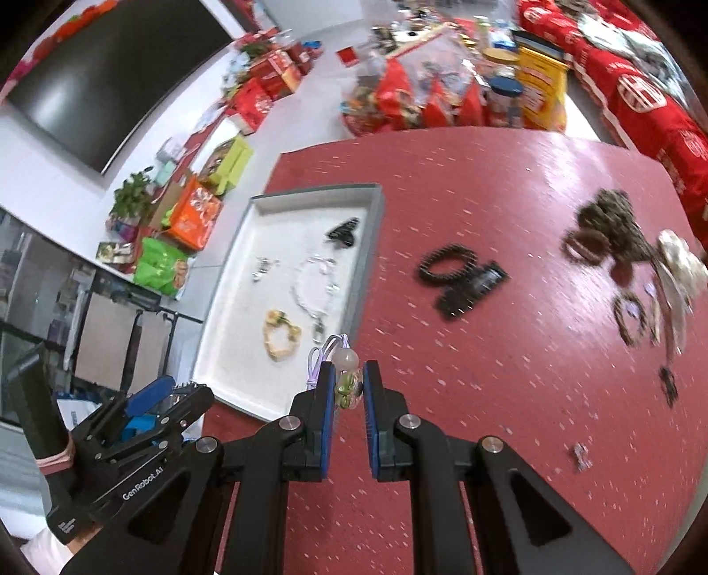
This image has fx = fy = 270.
**For this image, is the red table at (x=509, y=376) less than 30 cm away from the camera? Write 1 for yes and 0 for no.**
1

**Check whether the distance from the camera to the black clip at (x=473, y=289) exceeds 42 cm. Write 1 for yes and 0 for no.**
0

**Pick the nearer of the pale bead at (x=348, y=361) and the spot at (x=330, y=132).**
The pale bead at (x=348, y=361)

